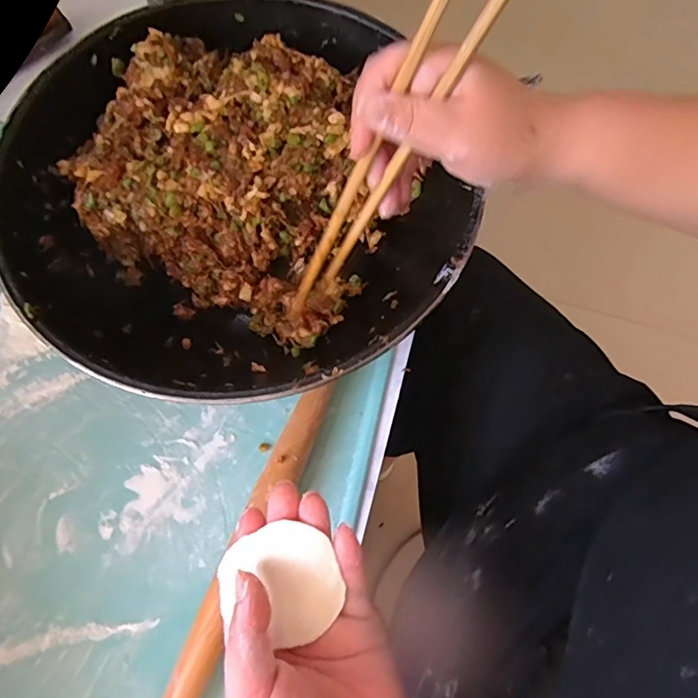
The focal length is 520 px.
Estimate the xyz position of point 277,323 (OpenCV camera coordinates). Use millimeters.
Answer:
(-53, -19, 382)

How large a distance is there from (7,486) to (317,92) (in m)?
0.351

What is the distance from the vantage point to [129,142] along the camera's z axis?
36.4 centimetres

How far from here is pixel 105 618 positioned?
0.333m

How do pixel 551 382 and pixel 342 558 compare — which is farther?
pixel 551 382

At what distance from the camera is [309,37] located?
1.320 ft

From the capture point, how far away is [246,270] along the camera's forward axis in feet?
1.284

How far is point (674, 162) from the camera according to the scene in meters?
0.265

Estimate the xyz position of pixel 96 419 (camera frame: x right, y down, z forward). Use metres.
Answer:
(-0.179, 0.050, 0.372)

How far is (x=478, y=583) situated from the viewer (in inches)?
11.74

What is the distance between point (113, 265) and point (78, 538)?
0.191 meters

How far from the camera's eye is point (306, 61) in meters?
0.377

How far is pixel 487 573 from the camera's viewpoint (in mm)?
299

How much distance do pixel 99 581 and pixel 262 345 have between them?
0.609 feet

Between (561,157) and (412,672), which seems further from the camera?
(412,672)

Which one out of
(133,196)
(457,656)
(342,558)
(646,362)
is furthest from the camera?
(646,362)

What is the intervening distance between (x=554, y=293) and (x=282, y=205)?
77.4 cm

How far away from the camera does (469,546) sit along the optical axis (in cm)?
31.8

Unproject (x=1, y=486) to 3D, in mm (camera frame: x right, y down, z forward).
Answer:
(-235, 93, 357)

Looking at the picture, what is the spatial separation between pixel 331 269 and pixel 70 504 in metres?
0.236

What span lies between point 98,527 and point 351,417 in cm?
18.4

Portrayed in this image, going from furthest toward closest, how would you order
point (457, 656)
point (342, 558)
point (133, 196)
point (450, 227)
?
point (450, 227)
point (133, 196)
point (457, 656)
point (342, 558)

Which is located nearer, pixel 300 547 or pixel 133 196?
pixel 300 547
